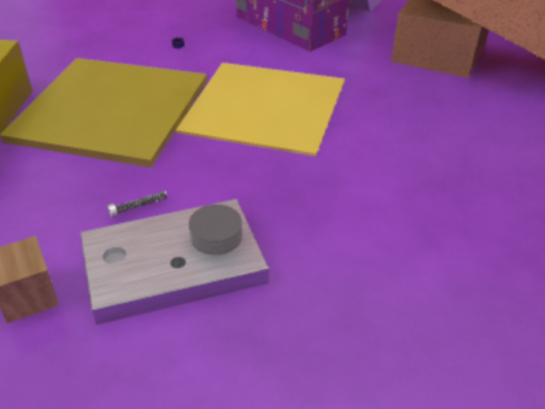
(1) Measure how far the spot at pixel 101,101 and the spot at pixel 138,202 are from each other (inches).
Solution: 4.4 in
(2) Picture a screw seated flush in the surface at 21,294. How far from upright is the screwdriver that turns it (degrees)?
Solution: 90 degrees
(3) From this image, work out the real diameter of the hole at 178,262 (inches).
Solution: 0.3 in
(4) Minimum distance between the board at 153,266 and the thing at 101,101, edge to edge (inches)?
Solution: 2.2 in
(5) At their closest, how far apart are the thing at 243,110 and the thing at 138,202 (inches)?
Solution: 2.4 in
